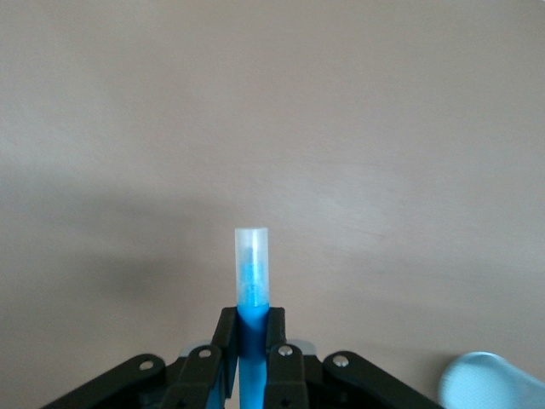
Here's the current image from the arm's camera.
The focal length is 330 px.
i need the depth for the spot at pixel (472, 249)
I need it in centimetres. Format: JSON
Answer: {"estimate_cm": 33.2}
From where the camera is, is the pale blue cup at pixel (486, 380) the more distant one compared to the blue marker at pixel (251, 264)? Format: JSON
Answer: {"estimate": true}
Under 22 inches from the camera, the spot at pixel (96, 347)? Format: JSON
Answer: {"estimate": true}
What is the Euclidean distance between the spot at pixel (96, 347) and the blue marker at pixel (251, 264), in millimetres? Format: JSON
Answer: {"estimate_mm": 229}
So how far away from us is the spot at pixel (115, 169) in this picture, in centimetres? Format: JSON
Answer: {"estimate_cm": 28.7}
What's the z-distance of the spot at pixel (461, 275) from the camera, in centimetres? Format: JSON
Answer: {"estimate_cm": 33.0}
